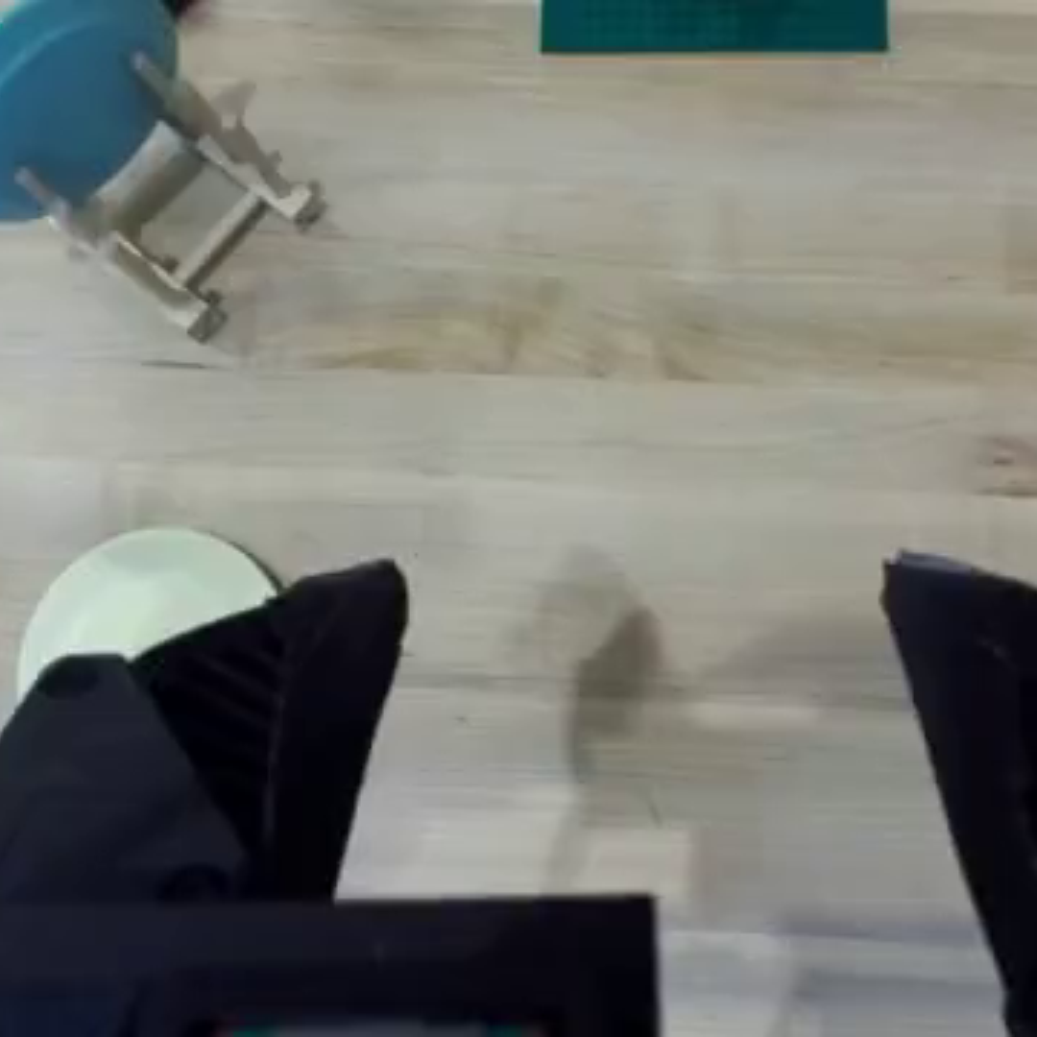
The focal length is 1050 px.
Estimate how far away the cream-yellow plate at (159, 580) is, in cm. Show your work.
Real size ~ 9.7 cm
Opposite edges: (24, 636), (238, 550)
Size in the image = sqrt((238 - 24)**2 + (636 - 550)**2) = 231 px
Distance from the camera = focal length * real size / size in the image = 1050 * 9.7 / 231 = 44.1 cm
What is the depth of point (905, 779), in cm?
42.1
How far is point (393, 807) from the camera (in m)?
0.427
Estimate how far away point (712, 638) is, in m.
0.435
